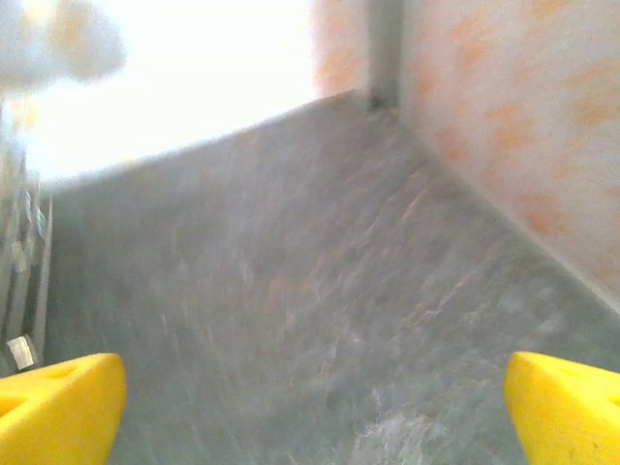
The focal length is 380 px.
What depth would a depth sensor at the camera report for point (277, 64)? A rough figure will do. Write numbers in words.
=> Four hundred sixty-three millimetres.
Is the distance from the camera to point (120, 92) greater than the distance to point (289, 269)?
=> Yes.
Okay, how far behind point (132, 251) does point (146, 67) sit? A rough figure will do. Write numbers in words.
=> Fifty-five millimetres.
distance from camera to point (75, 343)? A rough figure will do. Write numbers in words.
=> Two hundred ninety-one millimetres.
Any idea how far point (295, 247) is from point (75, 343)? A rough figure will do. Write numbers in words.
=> One hundred eighty-nine millimetres.
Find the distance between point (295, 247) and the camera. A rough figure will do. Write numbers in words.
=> Three hundred thirty-four millimetres.
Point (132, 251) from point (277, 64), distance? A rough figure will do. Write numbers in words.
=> Two hundred seventy-eight millimetres.
